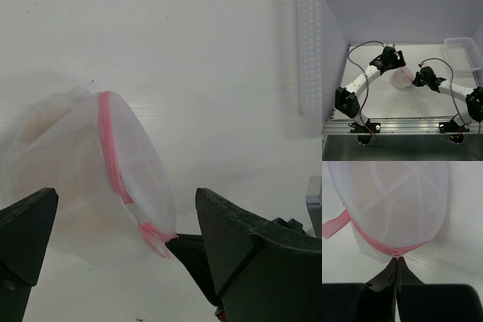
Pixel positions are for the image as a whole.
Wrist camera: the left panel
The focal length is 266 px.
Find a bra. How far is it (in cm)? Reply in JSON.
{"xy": [36, 146], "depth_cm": 30.3}
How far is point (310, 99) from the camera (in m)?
0.476
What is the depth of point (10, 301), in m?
0.097
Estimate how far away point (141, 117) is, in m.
0.363
